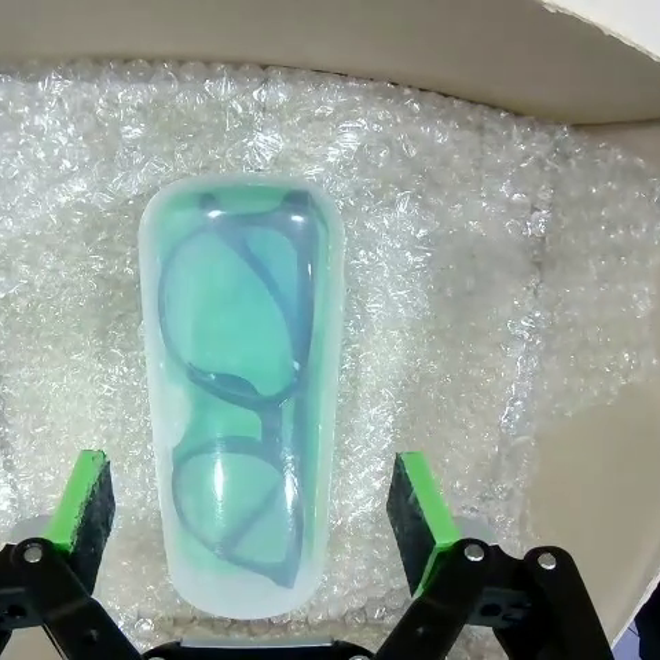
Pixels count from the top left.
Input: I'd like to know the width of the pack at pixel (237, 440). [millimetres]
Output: 64 millimetres.
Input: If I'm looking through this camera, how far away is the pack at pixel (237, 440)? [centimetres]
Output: 16.0 centimetres.
